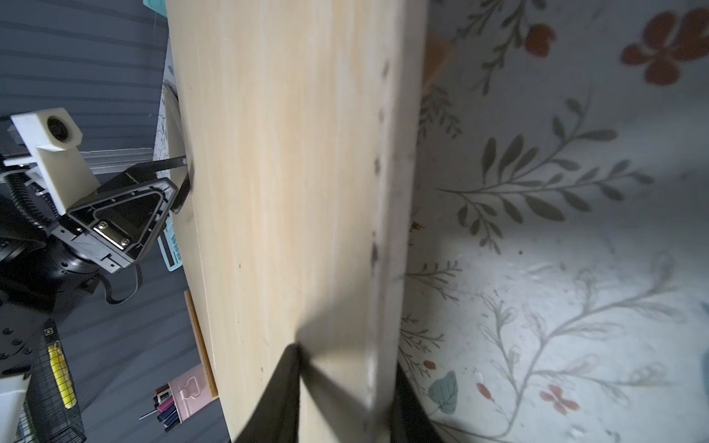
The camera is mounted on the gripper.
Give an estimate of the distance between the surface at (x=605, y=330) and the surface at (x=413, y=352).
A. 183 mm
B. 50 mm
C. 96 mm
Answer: C.
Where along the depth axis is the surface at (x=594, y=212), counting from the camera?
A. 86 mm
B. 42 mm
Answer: A.
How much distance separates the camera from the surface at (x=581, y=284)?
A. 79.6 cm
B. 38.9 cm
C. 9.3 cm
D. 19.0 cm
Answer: C.
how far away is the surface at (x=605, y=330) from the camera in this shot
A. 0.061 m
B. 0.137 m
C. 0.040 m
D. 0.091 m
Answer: D.
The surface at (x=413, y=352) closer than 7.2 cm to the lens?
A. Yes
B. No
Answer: B.
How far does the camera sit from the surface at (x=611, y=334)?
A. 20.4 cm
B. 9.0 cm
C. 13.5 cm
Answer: B.
